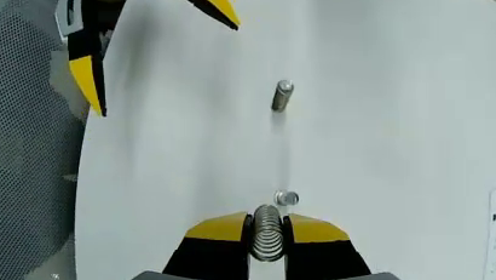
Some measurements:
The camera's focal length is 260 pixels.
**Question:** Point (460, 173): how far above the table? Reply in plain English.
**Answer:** Its height is 0.0 centimeters.

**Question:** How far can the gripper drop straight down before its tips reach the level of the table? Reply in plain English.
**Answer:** The tips are 12.8 centimeters up.

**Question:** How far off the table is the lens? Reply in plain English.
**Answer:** The camera is at 26.6 centimeters.

